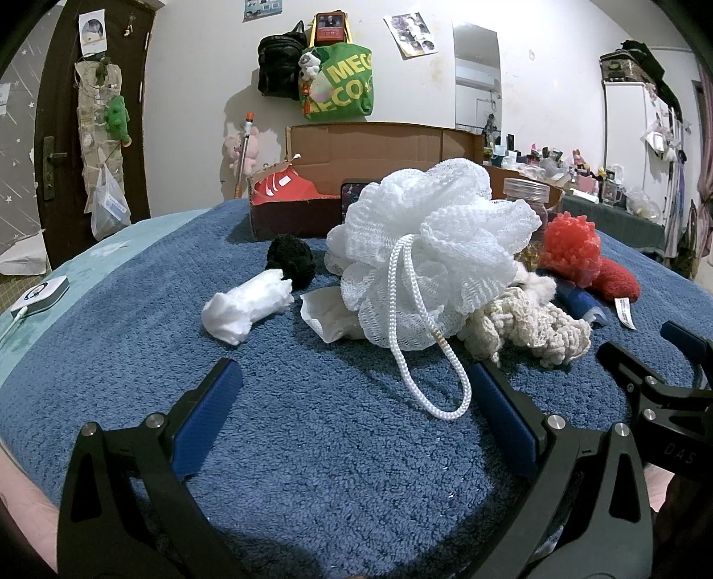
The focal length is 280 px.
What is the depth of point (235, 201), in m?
0.481
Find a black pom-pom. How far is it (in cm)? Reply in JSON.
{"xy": [292, 261], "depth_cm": 16.6}
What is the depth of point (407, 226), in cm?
11.0
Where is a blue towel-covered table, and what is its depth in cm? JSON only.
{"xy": [312, 446], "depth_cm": 7.8}
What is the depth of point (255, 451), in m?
0.074
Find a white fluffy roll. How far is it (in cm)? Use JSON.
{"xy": [245, 307], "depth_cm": 12.4}
